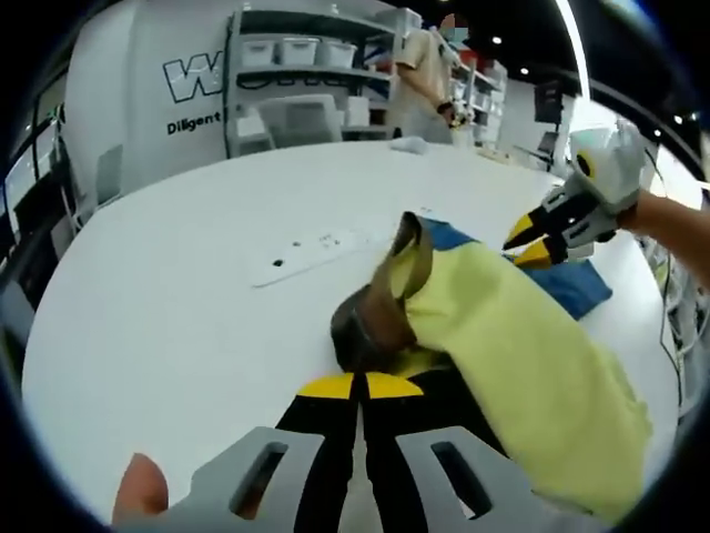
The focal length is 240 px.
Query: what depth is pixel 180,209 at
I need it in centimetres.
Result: 30.9
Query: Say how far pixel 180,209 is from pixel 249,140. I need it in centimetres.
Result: 143.5
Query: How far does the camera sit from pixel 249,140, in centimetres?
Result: 139.0
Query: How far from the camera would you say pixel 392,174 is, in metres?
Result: 0.468
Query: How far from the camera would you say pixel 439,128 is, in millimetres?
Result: 1102
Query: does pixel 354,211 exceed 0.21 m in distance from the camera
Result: Yes.
